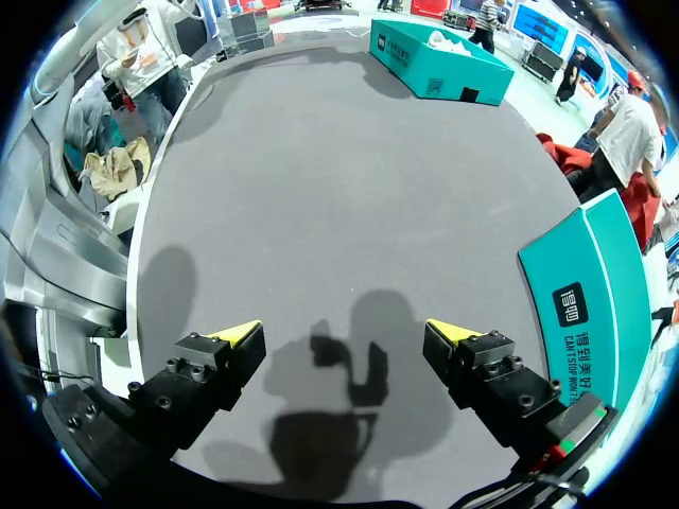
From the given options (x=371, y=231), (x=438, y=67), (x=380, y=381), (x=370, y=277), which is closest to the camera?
(x=380, y=381)

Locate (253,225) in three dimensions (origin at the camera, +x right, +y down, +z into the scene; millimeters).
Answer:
(-126, -26, 293)

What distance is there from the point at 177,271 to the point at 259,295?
0.146 metres

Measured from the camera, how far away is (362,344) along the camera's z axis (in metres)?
0.233

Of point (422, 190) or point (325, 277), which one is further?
point (422, 190)

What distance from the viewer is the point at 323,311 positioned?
0.249 metres

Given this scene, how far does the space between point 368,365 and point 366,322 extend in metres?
0.050

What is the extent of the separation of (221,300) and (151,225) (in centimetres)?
22.9

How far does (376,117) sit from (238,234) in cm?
33.2

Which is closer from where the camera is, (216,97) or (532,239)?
(532,239)

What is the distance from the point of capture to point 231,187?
0.323 m

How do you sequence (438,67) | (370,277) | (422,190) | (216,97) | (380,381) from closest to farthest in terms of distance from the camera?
(380,381), (370,277), (422,190), (438,67), (216,97)

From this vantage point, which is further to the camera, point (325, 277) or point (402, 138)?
point (402, 138)

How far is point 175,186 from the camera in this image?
1.087ft

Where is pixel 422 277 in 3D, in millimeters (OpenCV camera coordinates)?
(97, 41, 264)

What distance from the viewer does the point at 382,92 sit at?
1.422 ft

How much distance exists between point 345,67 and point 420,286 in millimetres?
619

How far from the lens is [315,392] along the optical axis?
21.0 centimetres

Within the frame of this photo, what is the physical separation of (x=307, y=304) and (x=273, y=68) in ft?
2.304

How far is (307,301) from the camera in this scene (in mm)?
253

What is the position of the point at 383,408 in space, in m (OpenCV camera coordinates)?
(0.044, 0.186, 0.201)

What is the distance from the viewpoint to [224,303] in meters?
0.250

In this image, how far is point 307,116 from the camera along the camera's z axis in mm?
391
